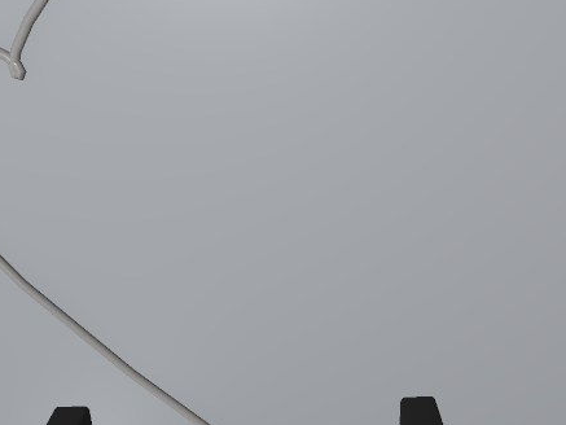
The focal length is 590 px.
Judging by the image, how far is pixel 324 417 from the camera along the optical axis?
9.45 inches

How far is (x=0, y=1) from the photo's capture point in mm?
190

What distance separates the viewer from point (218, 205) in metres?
0.209

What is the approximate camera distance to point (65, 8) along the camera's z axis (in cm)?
18.8

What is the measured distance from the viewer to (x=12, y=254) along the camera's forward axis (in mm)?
227

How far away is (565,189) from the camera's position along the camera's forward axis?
192 millimetres

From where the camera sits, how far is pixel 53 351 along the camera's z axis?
243 millimetres

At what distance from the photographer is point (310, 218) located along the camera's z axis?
0.207 metres
